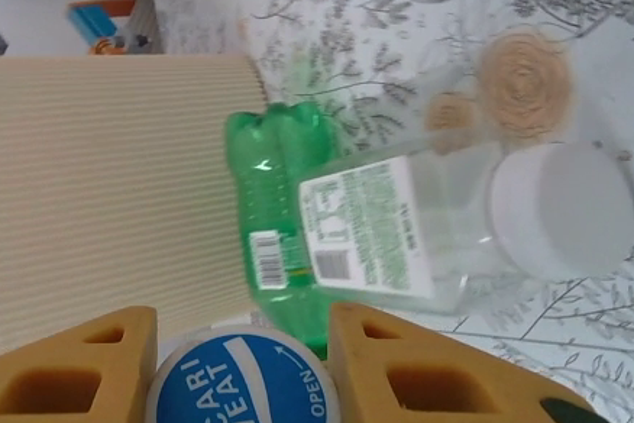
> If the white cap at (562, 204) is to end up where the green bottle at (275, 147) is now, must it go right or left in the camera view?
left
> Towing the green bottle at (275, 147) and the white cap at (562, 204) away from the lens together, is the white cap at (562, 204) the trailing one?
yes
> If the white cap at (562, 204) were perfectly sharp in this shot, would any blur on the green bottle at (275, 147) come from it being behind the focus or in front of the focus?
behind the focus
> Would taping a card over the left half of the image leave the white cap at (562, 204) mostly uncovered?
yes
